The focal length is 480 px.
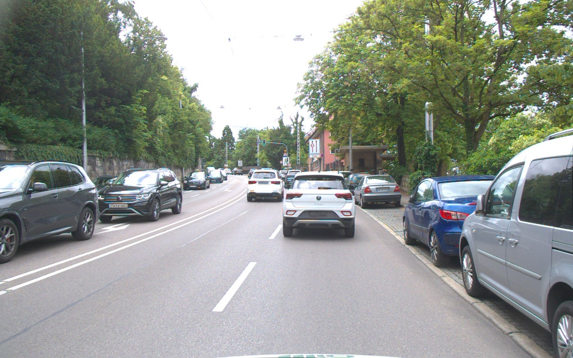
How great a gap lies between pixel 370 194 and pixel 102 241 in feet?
39.7

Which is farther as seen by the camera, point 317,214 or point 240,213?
point 240,213

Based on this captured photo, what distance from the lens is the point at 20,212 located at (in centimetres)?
855

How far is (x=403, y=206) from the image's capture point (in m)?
20.7

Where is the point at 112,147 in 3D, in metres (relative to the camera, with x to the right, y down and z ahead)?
(-10.61, -1.61, 28.54)

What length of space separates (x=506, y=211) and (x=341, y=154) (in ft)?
147

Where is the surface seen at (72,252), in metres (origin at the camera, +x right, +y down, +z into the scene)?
(-4.31, 1.44, 9.53)

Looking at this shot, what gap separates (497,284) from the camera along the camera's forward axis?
17.3ft

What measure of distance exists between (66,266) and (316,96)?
25.8m

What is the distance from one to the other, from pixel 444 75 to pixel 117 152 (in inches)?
786

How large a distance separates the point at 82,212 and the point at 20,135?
35.2ft

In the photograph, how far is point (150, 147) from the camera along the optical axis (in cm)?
3775

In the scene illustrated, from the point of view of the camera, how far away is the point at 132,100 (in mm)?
31656

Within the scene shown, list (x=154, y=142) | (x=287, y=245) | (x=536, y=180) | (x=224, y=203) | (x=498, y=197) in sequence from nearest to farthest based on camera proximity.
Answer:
(x=536, y=180)
(x=498, y=197)
(x=287, y=245)
(x=224, y=203)
(x=154, y=142)

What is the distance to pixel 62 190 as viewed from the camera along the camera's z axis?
10.2 meters

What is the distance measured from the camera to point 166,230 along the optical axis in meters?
13.1

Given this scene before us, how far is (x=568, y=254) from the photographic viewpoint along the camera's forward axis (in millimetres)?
3532

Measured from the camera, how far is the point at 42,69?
23.0 meters

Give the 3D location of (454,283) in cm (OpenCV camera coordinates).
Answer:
(229, 144, 676)

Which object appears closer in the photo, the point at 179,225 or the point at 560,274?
the point at 560,274

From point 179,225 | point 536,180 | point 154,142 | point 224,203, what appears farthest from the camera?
point 154,142

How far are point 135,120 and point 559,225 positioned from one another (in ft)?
96.2

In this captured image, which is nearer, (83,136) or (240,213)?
(240,213)
